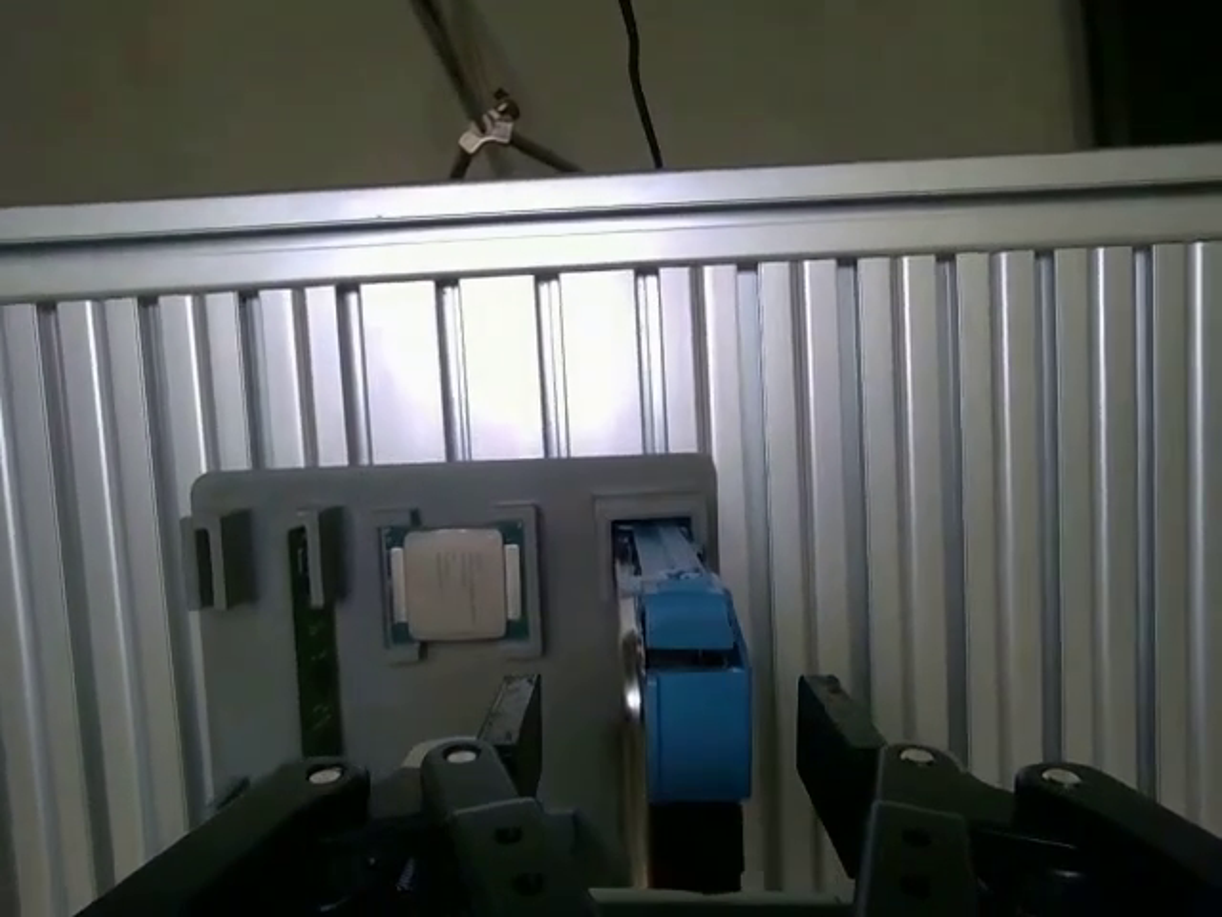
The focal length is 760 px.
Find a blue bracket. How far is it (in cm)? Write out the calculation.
Location: (697, 669)
Endpoints: (645, 668), (746, 654)
Size in the image = √((746 − 645)² + (668 − 654)²) = 102 px
Actual size ≈ 2.0 cm
Distance = focal length × actual size ÷ size in the image = 760 × 2.0 ÷ 102 = 14.9 cm
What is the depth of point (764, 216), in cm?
28.9
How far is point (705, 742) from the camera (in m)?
0.142
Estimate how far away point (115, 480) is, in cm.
29.1
